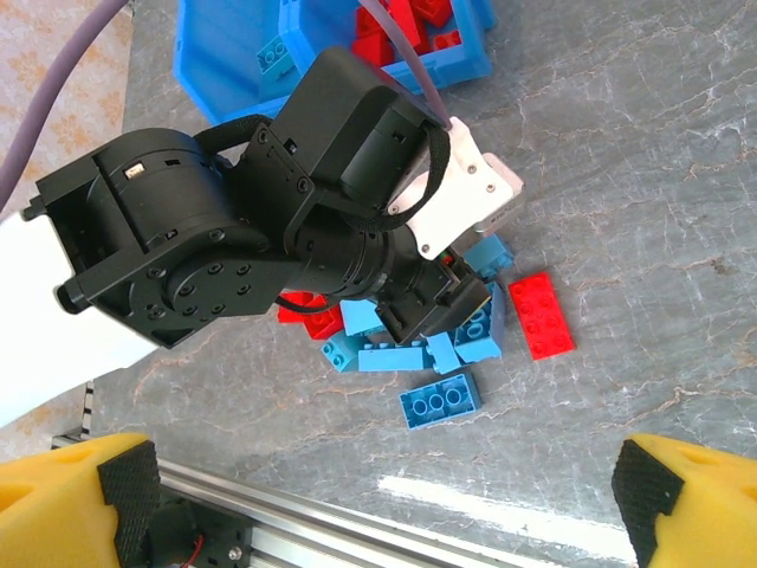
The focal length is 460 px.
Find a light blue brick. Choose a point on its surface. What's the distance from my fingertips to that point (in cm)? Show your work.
Where the fingertips would meet: pixel (385, 454), depth ~ 9.3 cm
Light blue brick: pixel (453, 397), depth ~ 38.9 cm
Forward = object depth - fingertip depth = 38.9 - 9.3 = 29.6 cm
Right of the fingertips ~ 5.9 cm
Down from the fingertips ~ 6.3 cm
Straight-line distance = sqrt(forward**2 + right**2 + down**2) = sqrt(29.6**2 + 5.9**2 + 6.3**2) = 30.8 cm
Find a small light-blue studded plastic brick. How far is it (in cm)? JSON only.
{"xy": [374, 357], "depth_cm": 41.2}
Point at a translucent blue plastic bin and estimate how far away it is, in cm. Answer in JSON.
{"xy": [314, 26], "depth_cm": 41.0}
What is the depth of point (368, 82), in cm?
18.9
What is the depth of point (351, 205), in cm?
22.1
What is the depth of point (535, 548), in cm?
36.0
